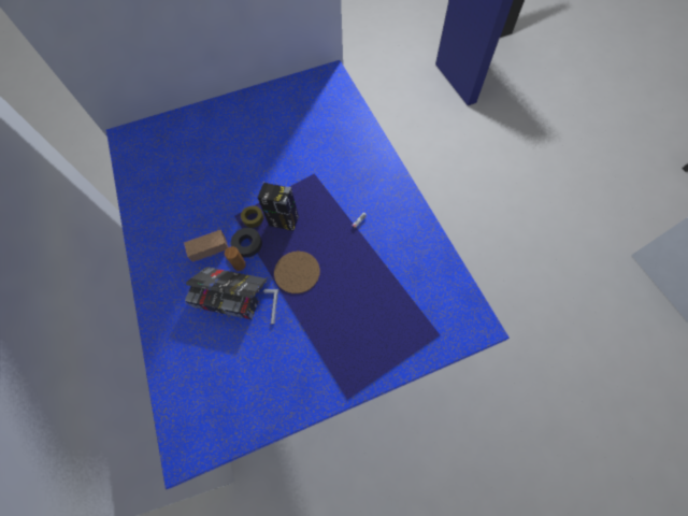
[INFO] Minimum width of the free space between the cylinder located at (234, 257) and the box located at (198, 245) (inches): 1.5
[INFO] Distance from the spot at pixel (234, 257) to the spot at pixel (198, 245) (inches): 4.5
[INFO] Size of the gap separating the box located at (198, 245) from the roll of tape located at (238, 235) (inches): 0.4
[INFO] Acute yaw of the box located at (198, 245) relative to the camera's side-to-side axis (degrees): 22
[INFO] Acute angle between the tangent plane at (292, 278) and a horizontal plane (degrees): 0
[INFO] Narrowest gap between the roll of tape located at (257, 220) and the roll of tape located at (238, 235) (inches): 0.4
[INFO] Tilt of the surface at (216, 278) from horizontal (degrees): 42
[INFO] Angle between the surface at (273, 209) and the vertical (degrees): 0
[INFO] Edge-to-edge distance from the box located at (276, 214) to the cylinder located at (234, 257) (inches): 4.0
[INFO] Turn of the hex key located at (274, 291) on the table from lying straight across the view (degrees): 89
